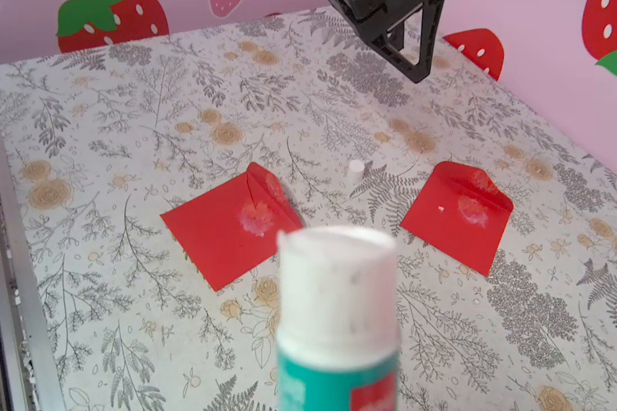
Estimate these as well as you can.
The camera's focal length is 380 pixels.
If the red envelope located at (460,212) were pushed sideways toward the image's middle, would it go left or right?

Left.

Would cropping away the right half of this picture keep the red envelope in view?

No.

